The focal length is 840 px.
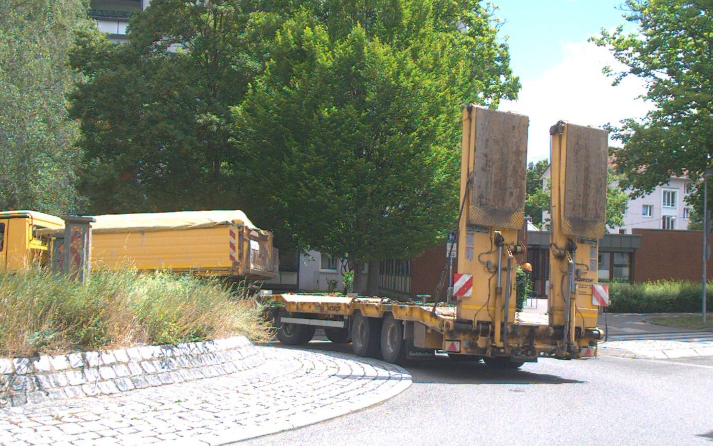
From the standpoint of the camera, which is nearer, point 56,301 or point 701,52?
point 56,301

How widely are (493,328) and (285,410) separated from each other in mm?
4165

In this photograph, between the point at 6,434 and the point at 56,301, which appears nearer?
the point at 6,434

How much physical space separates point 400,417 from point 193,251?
13235 millimetres

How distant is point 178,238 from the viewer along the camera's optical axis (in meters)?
20.5

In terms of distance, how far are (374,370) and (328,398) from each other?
3.03 m

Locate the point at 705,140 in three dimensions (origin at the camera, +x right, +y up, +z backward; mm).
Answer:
(11657, 2646, -28044)

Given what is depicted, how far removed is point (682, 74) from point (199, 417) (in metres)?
30.8

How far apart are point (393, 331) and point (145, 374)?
529cm

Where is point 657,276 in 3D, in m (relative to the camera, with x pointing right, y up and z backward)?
(15.66, -2.64, -43.52)

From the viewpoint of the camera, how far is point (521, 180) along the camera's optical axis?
11.3 metres

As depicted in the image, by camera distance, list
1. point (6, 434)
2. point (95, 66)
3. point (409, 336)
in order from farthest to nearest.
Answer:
1. point (95, 66)
2. point (409, 336)
3. point (6, 434)

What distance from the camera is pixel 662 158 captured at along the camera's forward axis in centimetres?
2938

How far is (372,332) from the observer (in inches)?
557

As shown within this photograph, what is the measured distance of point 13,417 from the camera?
274 inches

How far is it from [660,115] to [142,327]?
26.4 m

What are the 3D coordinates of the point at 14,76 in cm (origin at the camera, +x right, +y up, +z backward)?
(-1212, 493, -3028)

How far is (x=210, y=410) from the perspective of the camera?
7.58 meters

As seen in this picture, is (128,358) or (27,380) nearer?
(27,380)

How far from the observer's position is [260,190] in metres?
25.5

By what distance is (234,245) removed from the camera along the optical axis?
20.2 metres

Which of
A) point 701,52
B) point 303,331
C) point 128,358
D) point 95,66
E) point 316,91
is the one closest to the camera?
point 128,358

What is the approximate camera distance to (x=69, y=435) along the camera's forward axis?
20.7ft
